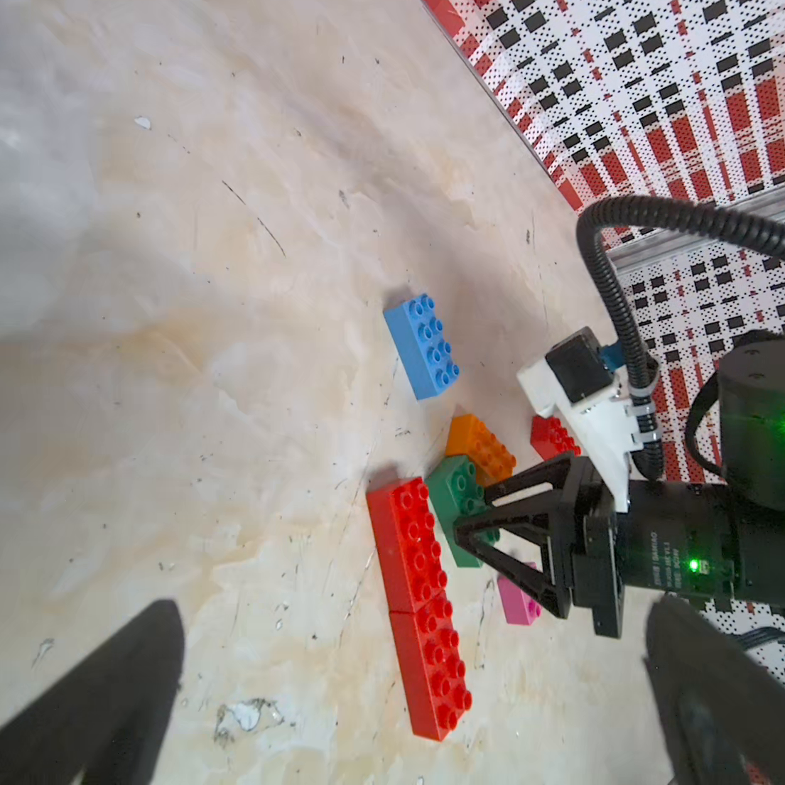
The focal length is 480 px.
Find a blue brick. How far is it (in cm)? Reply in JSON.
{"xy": [413, 325], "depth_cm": 32.2}
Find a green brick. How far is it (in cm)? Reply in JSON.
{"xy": [456, 493], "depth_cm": 31.8}
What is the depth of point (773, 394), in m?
0.21
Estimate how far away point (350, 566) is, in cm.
25.9
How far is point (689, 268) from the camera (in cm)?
86.6
